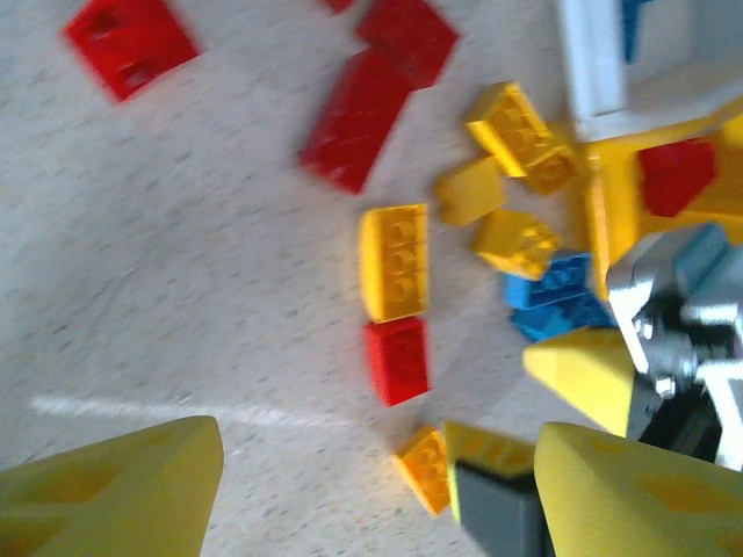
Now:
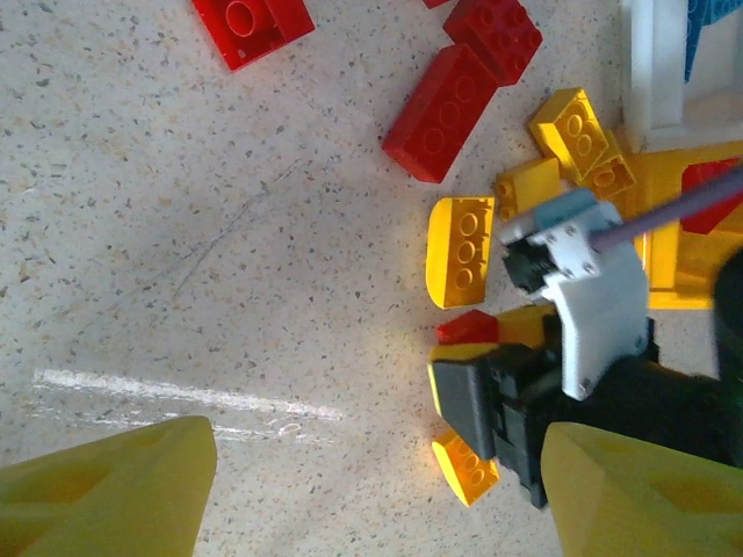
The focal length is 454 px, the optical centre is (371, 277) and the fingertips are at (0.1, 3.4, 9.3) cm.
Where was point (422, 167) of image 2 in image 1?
[345, 180]
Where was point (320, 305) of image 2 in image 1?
[252, 329]
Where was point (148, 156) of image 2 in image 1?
[42, 198]
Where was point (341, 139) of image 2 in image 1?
[253, 160]
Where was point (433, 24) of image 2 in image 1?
[341, 31]
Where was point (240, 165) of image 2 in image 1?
[145, 197]
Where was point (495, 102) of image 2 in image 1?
[419, 104]
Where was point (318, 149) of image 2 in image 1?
[229, 172]
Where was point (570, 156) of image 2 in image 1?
[508, 152]
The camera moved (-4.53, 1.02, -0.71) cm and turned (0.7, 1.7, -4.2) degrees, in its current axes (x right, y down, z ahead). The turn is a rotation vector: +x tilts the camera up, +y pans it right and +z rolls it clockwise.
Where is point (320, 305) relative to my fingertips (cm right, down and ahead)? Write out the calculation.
Same point in image 1: (252, 329)
Lens distortion: small
Without the rotation = (252, 329) rotated by (-0.7, -1.7, 4.2) degrees = (234, 326)
Shift in x = 234 - 320 = -86 px
Pixels from centre = 234 - 371 = -137 px
Depth = (focal length * move right - pixels from centre * move ahead) / shift = (454 * (-4.53) - (-137) * (-0.71)) / (-86) = (-2056.62 - 97.27) / (-86) = -2153.89 / (-86) = 25.0 cm
Right of the camera = (x - centre x) * depth / focal length = (320 - 371) * 25.0 / 454 = -2.8 cm
Down from the camera = (y - centre y) * depth / focal length = (305 - 277) * 25.0 / 454 = 1.5 cm
From the fingertips = (right, down, depth) - fingertips = (-2.8, 1.5, 25.0) - (0.1, 3.4, 9.3) = (-2.9, -1.9, 15.7) cm
Between the fingers? no
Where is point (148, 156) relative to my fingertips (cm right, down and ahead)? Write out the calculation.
Same point in image 1: (42, 198)
Lens distortion: small
Without the rotation = (42, 198) rotated by (-0.7, -1.7, 4.2) degrees = (29, 177)
Shift in x = 29 - 148 = -119 px
Pixels from centre = 29 - 371 = -342 px
Depth = (focal length * move right - pixels from centre * move ahead) / shift = (454 * (-4.53) - (-342) * (-0.71)) / (-119) = (-2056.62 - 242.82) / (-119) = -2299.44 / (-119) = 19.3 cm
Right of the camera = (x - centre x) * depth / focal length = (148 - 371) * 19.3 / 454 = -9.5 cm
Down from the camera = (y - centre y) * depth / focal length = (156 - 277) * 19.3 / 454 = -5.1 cm
From the fingertips = (right, down, depth) - fingertips = (-9.5, -5.1, 19.3) - (0.1, 3.4, 9.3) = (-9.6, -8.5, 10.0) cm
Between the fingers? no
